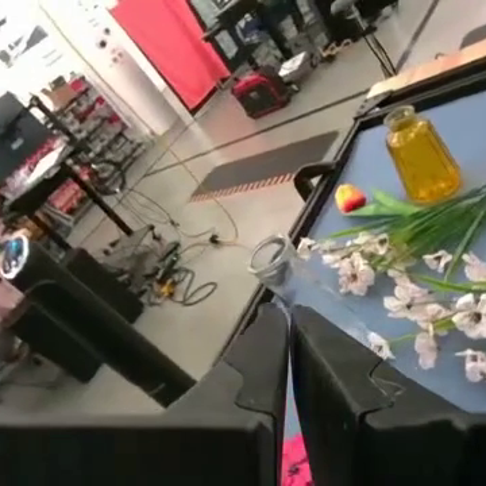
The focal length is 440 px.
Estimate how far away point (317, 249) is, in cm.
52.8
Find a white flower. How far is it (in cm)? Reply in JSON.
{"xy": [477, 316], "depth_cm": 33.5}
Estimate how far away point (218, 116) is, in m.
5.325
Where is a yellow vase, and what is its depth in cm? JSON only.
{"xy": [425, 164], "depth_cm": 49.6}
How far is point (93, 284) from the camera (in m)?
2.631
